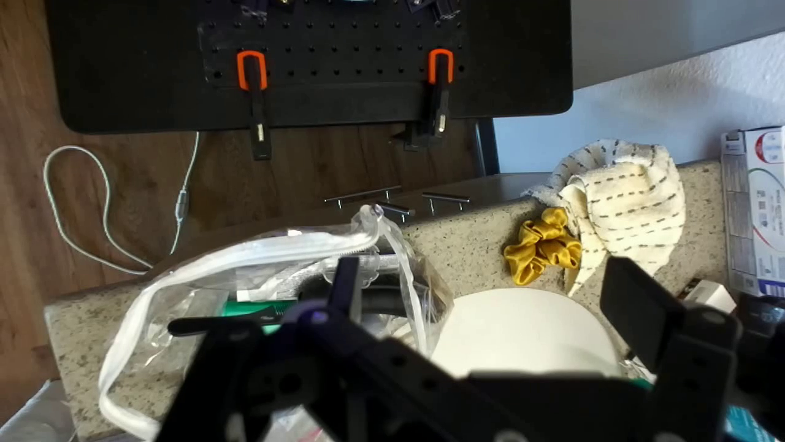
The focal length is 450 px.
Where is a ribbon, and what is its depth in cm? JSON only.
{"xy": [541, 245], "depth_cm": 54.0}
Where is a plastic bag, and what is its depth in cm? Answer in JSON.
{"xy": [270, 247], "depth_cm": 30.4}
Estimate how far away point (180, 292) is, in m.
0.399
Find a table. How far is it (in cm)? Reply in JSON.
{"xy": [469, 251], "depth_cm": 53.8}
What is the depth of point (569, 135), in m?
1.010
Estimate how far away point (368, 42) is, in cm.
51.4
